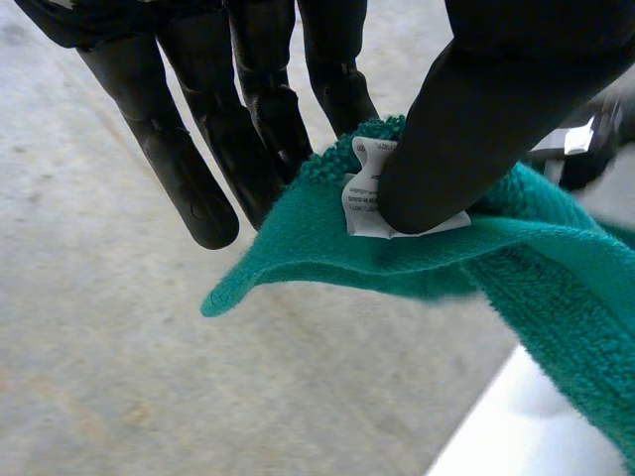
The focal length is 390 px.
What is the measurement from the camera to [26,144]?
0.626 m

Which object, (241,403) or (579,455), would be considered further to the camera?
(241,403)

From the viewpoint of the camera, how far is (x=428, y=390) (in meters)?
0.720

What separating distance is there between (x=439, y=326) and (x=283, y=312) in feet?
1.026

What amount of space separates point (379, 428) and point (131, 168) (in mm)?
623

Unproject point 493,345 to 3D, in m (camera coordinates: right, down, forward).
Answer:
(0.357, 0.213, 0.789)

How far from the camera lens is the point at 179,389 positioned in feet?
1.956

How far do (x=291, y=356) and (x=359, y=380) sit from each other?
0.430 feet

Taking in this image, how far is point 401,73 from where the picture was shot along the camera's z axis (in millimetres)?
928

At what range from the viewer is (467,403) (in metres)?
0.736

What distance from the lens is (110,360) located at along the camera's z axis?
0.579m

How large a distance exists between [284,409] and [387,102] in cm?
68.1

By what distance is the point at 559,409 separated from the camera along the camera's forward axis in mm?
581

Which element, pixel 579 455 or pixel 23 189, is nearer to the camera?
pixel 579 455

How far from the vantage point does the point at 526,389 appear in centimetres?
67.1

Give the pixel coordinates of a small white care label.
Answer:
(372,198)

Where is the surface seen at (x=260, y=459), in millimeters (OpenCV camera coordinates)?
(-90, 341, 603)
